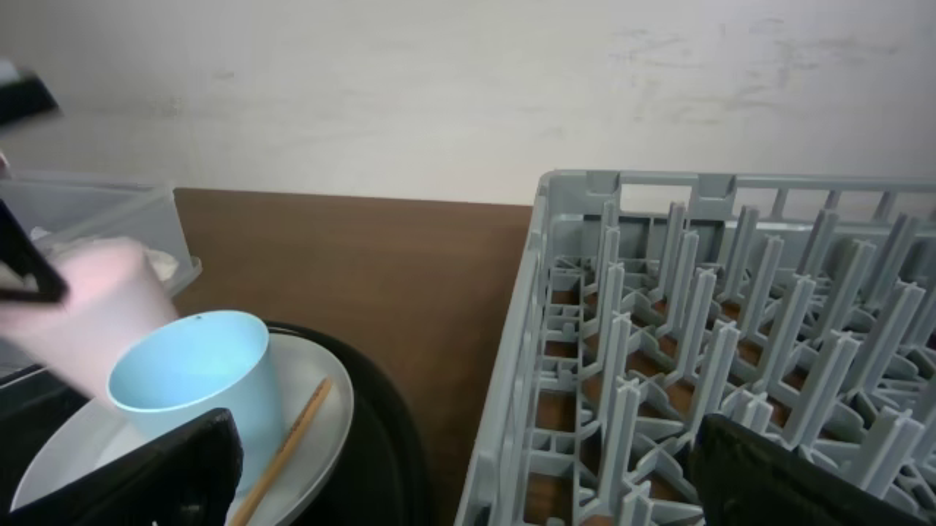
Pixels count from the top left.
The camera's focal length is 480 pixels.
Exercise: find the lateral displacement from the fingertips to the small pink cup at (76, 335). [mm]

To line the gripper up with the small pink cup at (76, 335), it needs to move 210 mm to the left.

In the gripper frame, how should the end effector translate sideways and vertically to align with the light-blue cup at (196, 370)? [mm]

The alignment correction needed for the light-blue cup at (196, 370) in the tool frame is 162 mm to the left and 107 mm down.

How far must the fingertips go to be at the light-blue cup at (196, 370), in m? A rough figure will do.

Measured from the fingertips, the light-blue cup at (196, 370) is 0.25 m away.

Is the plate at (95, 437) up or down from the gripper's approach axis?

In the gripper frame, pointing straight at the plate at (95, 437) requires the gripper to move down.

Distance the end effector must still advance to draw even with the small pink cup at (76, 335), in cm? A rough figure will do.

Only counting the approach direction, the small pink cup at (76, 335) is forward of the fingertip plane by 14 cm.

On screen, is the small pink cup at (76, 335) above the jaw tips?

Yes.

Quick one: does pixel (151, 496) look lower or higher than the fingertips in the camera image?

Pixel (151, 496) is lower in the camera image.

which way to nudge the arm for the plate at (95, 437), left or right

Measured against the claw, the plate at (95, 437) lies left.

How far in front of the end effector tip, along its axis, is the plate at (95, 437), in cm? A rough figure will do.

To be level with the plate at (95, 437), the gripper must still advance 16 cm.

